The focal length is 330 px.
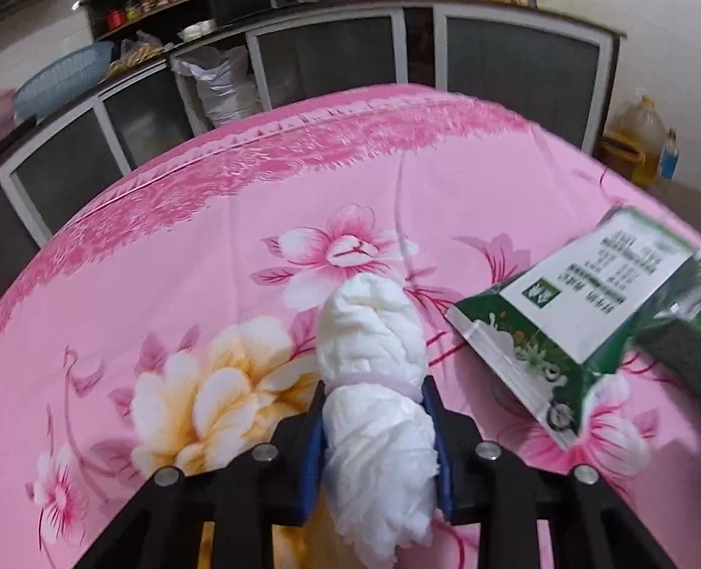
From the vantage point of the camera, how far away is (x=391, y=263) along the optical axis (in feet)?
0.64

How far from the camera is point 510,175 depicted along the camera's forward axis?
254 mm

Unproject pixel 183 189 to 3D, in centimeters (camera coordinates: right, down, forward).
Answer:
(-17.5, -10.1, 30.7)

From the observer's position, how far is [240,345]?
6.51 inches

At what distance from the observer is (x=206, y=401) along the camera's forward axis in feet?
0.47

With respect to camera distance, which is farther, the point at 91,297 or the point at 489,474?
the point at 91,297

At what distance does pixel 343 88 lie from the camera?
112.8 centimetres

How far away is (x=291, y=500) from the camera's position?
6.4cm

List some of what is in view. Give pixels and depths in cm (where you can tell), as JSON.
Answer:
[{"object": "white crumpled wad", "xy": [375, 372], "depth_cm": 9.9}, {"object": "pink flowered tablecloth", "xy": [159, 242], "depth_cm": 24.8}, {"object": "oil bottle", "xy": [639, 134]}]

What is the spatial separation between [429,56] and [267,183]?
102.3 centimetres

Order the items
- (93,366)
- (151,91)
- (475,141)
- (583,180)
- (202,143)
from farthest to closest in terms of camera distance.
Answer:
(151,91) → (202,143) → (475,141) → (583,180) → (93,366)

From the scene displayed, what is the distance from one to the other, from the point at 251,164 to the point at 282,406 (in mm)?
258

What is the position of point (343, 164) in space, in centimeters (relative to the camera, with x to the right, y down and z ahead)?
(-0.8, -11.0, 28.9)

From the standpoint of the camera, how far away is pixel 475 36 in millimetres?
806

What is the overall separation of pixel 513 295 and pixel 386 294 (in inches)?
2.59

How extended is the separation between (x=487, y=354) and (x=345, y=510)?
9.0 cm

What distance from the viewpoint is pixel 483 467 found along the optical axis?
0.223 ft

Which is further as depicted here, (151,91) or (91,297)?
(151,91)
